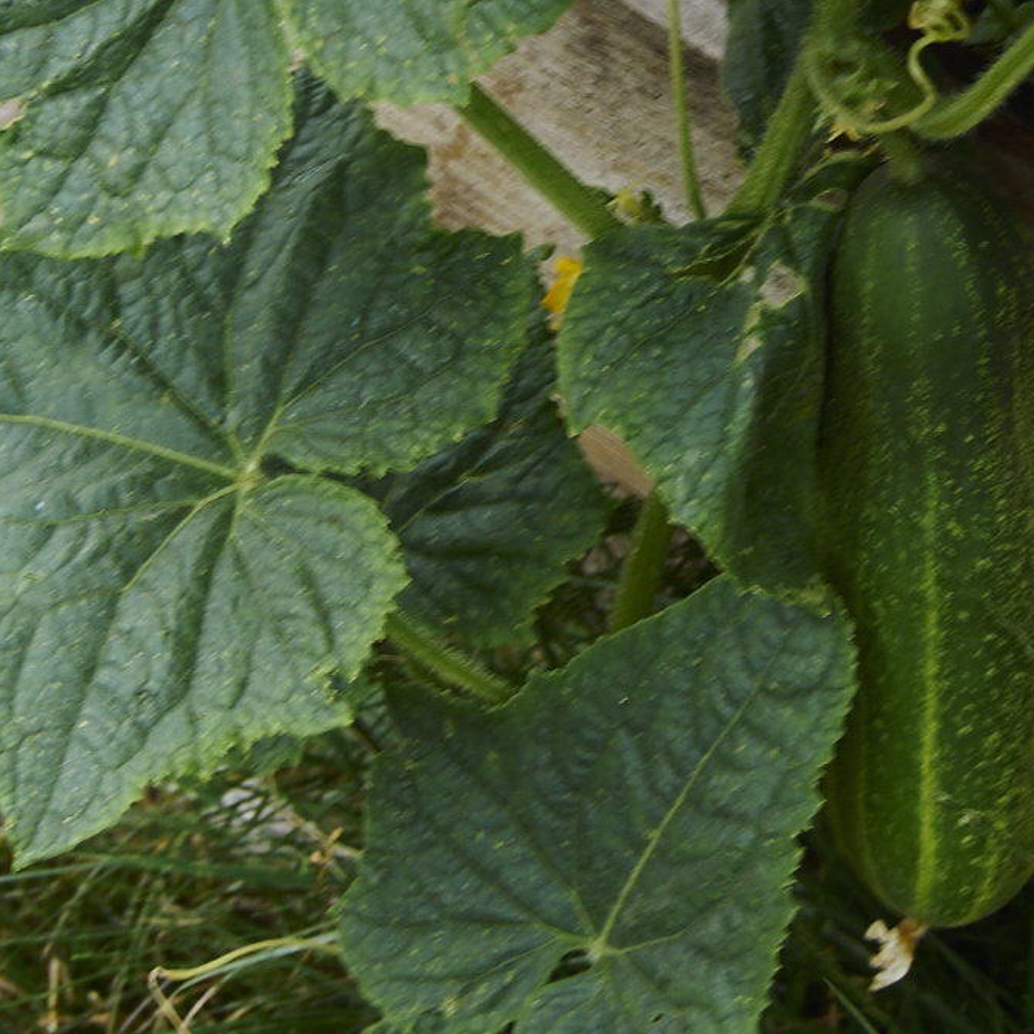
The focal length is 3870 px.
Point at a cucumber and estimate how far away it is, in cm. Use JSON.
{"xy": [952, 544], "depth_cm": 87.5}
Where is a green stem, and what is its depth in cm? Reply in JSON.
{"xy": [680, 79], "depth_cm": 92.3}
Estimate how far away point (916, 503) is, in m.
0.87
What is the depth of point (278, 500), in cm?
87.4
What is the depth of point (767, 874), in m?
0.88
